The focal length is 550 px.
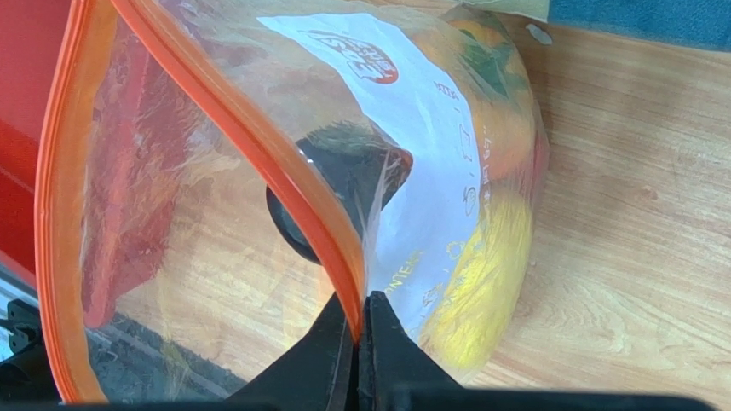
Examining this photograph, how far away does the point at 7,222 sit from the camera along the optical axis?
0.491 meters

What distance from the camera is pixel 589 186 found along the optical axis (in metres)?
0.321

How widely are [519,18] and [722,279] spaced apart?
0.183 m

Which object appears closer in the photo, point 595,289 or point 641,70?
point 641,70

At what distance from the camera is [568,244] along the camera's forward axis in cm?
33.4

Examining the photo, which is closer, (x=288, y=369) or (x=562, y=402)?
(x=562, y=402)

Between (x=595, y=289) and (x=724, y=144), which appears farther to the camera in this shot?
(x=595, y=289)

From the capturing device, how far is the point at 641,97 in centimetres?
29.9

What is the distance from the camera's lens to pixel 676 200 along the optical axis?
0.996 ft

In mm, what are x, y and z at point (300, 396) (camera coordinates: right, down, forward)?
(-9, 28, 78)

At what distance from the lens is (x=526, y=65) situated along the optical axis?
0.319 m

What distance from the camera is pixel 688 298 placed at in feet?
1.023

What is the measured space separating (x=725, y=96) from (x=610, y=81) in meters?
0.055

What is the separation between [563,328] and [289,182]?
29.0 centimetres

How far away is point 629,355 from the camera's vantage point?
0.334 m

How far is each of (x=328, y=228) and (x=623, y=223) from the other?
0.855 feet

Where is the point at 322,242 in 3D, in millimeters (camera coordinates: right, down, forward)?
(-9, 7, 109)
